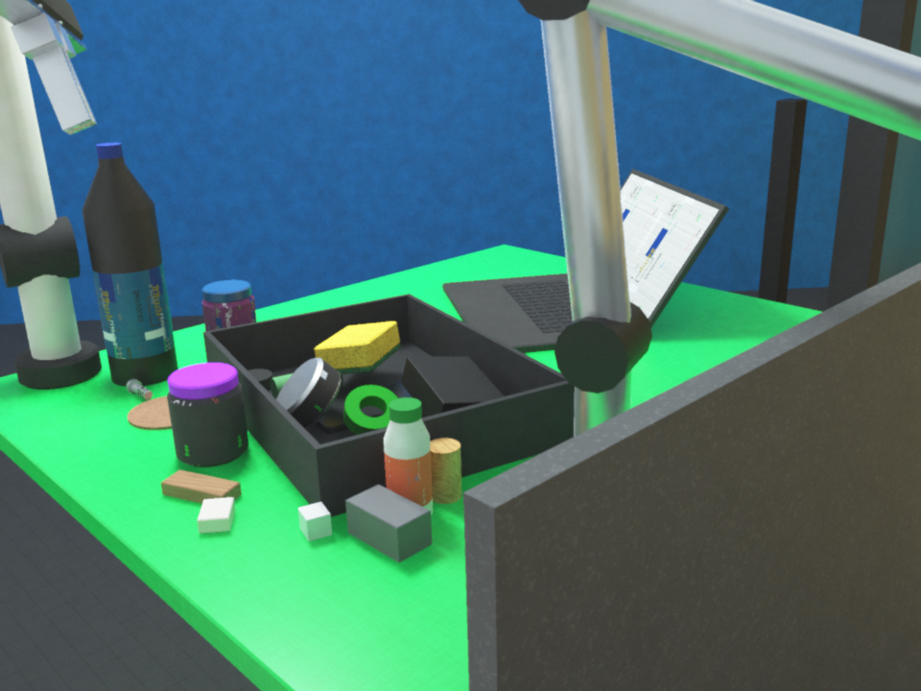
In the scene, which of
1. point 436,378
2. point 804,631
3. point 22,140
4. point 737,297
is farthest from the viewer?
point 737,297

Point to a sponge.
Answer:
[360, 347]

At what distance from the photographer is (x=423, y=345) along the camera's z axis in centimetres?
126.1

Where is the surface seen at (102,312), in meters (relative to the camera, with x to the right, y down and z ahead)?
(-0.467, -0.043, 1.153)

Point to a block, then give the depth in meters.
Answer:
(315, 521), 0.808 meters

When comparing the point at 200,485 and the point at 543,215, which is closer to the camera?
the point at 200,485

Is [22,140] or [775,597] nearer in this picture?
[775,597]

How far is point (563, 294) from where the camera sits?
1476 mm

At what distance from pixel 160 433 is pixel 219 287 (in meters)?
0.242

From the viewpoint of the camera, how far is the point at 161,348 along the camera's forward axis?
1177 millimetres

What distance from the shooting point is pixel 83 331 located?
13.710 feet

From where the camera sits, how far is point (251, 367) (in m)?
1.188

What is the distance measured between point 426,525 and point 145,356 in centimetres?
55.7

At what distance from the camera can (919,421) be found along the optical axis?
2.598 feet

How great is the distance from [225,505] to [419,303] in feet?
1.581

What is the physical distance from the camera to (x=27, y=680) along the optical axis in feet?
6.338

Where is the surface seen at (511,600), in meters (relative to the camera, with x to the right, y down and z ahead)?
(0.024, 0.121, 0.419)

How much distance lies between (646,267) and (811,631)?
72.7 cm

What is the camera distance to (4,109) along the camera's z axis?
3.566 feet
